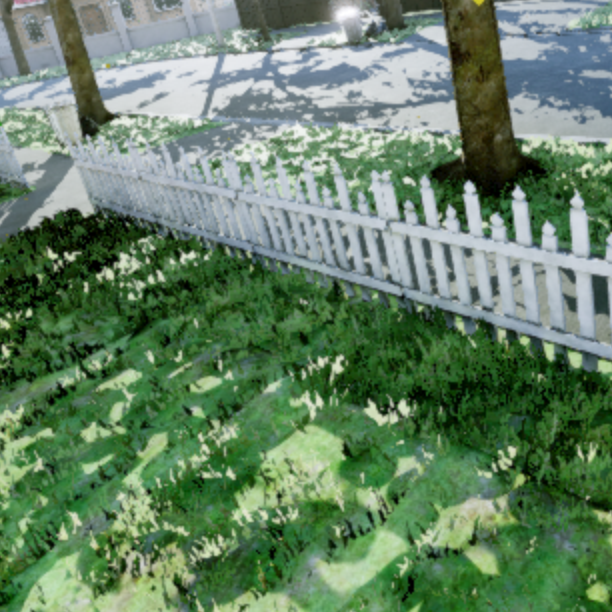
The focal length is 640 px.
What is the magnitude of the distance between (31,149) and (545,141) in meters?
11.9

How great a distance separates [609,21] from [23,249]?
527 inches

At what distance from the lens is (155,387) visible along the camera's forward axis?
15.8 feet

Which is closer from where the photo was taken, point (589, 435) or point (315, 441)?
point (589, 435)

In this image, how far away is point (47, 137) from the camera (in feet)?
52.1

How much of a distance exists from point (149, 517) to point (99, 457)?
768mm

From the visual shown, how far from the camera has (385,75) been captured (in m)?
14.1

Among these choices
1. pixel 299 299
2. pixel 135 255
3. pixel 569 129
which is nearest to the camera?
pixel 299 299

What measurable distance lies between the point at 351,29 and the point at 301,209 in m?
15.9

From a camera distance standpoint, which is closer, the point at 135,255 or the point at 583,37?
the point at 135,255

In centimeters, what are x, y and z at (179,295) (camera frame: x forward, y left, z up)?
(630, 118, 15)

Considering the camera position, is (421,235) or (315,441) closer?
(315,441)

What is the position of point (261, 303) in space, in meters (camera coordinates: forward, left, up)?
(5.86, 0.38, 0.07)

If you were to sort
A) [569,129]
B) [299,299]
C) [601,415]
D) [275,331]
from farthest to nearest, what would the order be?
[569,129], [299,299], [275,331], [601,415]

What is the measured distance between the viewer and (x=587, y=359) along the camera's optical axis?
13.0ft

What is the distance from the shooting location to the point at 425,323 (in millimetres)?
4931

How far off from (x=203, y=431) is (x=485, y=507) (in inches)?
75.6

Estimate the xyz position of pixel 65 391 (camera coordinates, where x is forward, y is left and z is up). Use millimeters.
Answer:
(5162, 1778, -587)

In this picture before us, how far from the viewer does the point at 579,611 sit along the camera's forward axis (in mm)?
2732

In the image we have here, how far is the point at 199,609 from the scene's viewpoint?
10.3ft

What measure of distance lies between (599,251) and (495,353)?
5.52 ft

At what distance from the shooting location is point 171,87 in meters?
19.7

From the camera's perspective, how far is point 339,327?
500 centimetres
